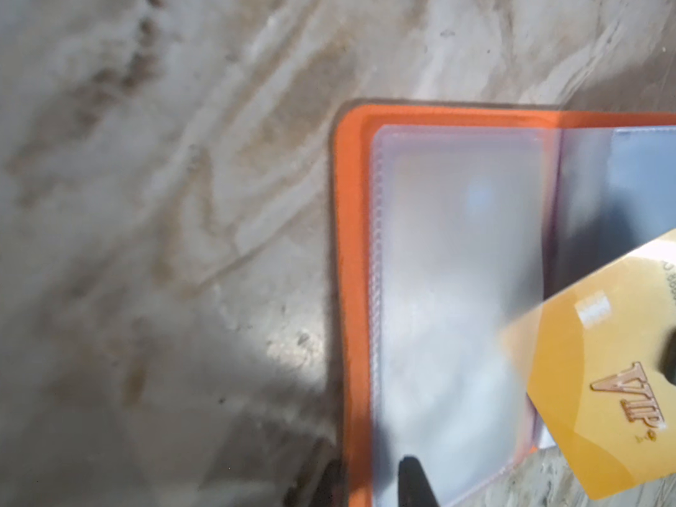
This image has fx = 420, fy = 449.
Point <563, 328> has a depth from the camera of 12 cm.
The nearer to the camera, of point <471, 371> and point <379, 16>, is point <379, 16>.
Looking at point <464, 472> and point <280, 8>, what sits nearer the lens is point <280, 8>.
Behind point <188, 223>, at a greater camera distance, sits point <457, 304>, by 3 cm.
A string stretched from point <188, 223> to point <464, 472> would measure 10 cm.
